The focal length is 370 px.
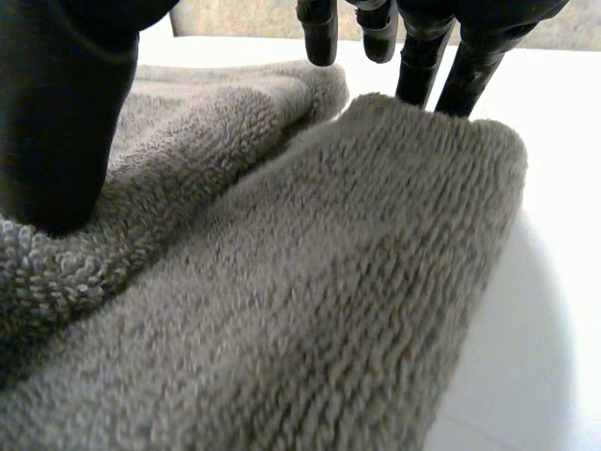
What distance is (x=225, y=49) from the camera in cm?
60.3

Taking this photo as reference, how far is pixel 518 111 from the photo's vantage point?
280 mm

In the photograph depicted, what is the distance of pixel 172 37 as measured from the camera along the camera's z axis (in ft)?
2.791

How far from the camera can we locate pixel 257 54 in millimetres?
544

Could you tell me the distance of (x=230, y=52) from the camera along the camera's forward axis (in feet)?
1.898

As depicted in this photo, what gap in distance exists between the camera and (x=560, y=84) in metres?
0.334

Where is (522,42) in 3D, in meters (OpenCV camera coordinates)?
(0.298, -0.238, 0.484)

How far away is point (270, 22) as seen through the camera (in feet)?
2.304

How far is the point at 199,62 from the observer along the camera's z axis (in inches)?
19.76

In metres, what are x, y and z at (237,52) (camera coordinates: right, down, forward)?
(-0.094, -0.265, 0.575)

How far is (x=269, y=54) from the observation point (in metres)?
0.530

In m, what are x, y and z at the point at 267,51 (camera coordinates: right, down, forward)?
(-0.046, -0.264, 0.569)
